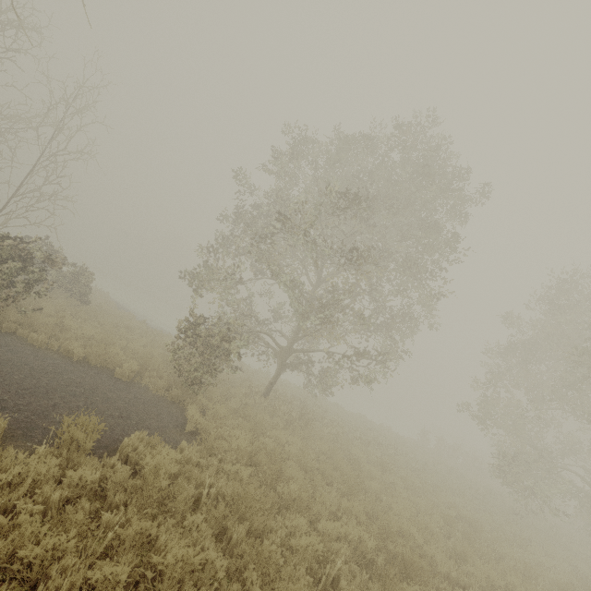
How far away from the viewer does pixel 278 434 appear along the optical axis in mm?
10391

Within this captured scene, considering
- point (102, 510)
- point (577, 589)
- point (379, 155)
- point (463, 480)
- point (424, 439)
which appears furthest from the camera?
point (424, 439)

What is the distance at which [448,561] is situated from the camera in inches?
271

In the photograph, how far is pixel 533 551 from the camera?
11008mm

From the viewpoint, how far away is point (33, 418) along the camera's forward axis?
5684mm

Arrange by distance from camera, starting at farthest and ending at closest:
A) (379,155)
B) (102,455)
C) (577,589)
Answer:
1. (379,155)
2. (577,589)
3. (102,455)

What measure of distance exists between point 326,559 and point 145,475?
135 inches

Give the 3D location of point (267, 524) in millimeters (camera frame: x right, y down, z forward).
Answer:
(-481, 3922, 5051)

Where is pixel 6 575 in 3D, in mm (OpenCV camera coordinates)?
(-2962, 2868, 3023)

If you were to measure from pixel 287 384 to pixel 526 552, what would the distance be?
623 inches

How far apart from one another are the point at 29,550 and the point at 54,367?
22.1 feet

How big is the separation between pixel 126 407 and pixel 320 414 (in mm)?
12876

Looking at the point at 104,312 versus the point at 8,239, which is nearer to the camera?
the point at 8,239

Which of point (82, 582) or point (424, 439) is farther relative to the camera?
point (424, 439)

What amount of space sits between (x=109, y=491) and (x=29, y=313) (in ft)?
28.9

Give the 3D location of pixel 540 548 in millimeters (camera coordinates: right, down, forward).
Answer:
(9548, 9836, 11508)

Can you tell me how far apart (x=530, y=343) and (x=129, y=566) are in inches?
907

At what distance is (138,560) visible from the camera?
3.60m

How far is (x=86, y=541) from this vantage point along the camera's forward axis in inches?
136

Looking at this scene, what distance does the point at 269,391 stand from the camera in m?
14.6

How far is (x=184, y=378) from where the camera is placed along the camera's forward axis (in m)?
10.6

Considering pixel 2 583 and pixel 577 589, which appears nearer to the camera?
pixel 2 583

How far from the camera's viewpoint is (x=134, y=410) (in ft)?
26.2
